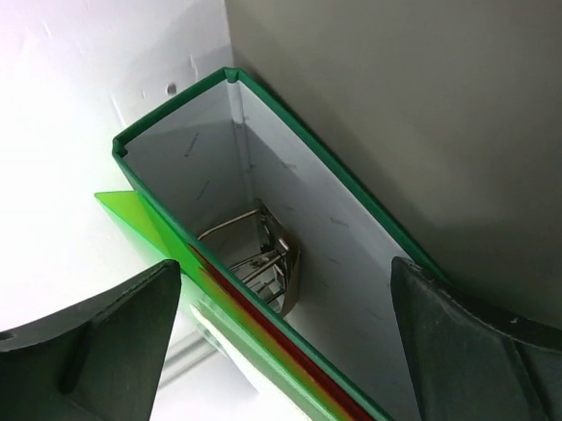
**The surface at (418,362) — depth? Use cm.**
11.5 cm

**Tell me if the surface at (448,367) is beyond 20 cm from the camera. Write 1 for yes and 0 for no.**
0

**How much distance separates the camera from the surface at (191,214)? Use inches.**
8.5 in

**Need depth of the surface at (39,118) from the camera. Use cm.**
17.5 cm

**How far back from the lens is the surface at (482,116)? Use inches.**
3.4 in

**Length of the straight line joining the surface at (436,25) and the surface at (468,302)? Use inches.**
2.6 in

